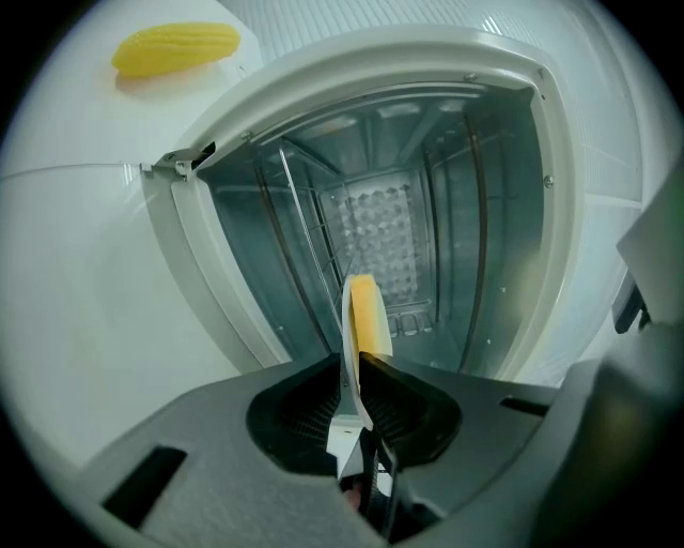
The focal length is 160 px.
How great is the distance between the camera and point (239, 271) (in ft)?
0.369

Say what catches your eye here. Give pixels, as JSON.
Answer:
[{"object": "plate", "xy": [347, 321]}]

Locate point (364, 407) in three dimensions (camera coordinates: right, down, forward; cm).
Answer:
(1.2, 8.9, 9.0)

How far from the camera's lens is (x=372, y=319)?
106 millimetres

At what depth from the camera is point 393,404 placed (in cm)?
6.3

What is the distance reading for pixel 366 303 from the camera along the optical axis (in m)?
0.108

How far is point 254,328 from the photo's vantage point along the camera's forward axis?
0.123m

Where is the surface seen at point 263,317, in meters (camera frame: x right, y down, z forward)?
(-0.071, 0.037, 0.128)

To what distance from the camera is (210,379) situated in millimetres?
89

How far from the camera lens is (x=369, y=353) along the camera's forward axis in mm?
95

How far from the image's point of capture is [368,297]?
10.9cm
